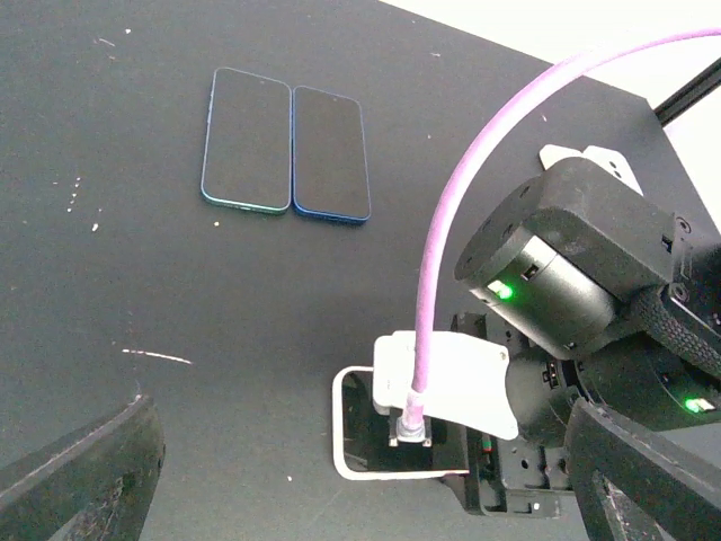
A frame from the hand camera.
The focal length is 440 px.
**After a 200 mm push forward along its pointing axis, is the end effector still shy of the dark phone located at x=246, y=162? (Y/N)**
Y

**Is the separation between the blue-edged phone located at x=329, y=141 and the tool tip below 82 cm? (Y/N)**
Y

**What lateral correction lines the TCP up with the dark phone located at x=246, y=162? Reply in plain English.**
The side offset from the fingertips to the dark phone located at x=246, y=162 works out to 101 mm left.

